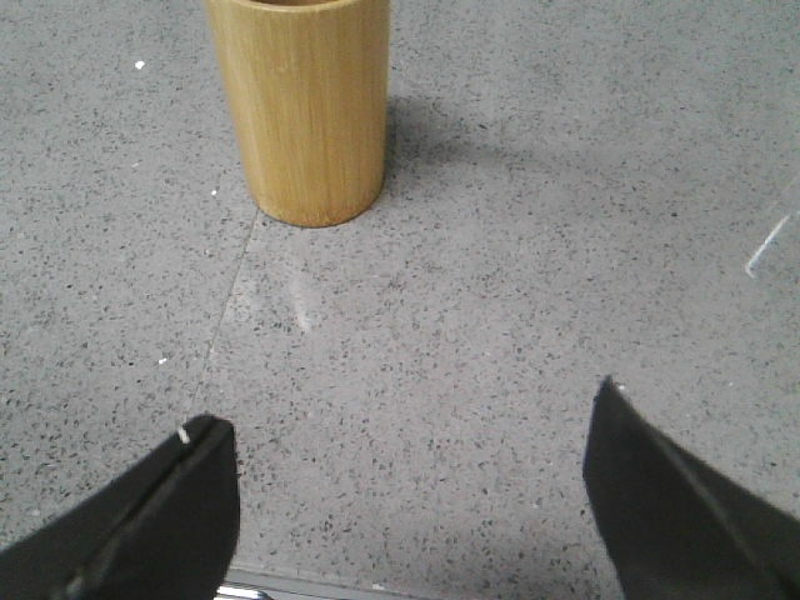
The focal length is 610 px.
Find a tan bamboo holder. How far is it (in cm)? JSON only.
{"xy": [304, 63], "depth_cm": 25.6}
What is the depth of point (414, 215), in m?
0.351
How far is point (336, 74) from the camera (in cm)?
26.5
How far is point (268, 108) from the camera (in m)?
0.277
